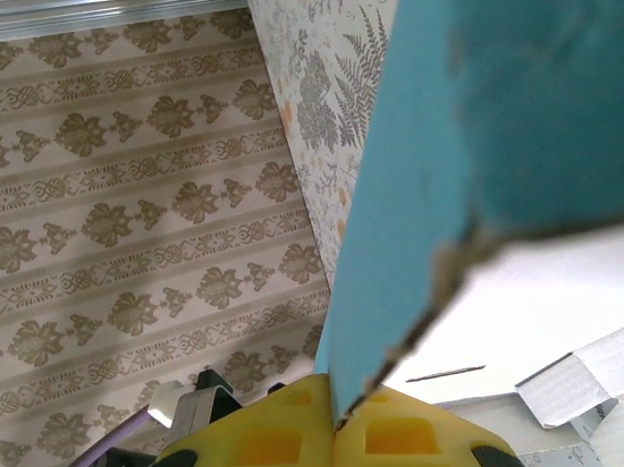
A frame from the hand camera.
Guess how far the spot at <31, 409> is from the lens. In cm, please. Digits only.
64.9
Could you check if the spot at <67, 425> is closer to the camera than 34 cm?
nope
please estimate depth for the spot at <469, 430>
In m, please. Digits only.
0.067
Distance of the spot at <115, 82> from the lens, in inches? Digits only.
27.2
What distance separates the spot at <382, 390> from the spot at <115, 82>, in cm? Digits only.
73.7
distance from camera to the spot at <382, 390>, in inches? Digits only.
3.1
